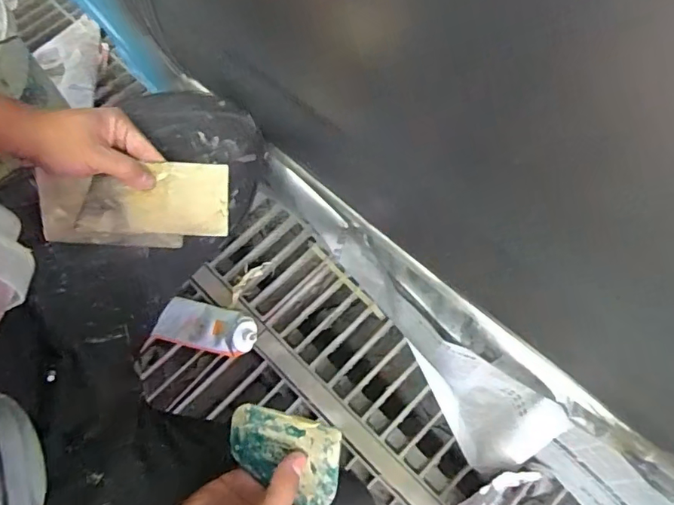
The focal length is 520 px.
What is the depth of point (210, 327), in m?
0.849
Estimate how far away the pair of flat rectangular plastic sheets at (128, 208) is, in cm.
51.2
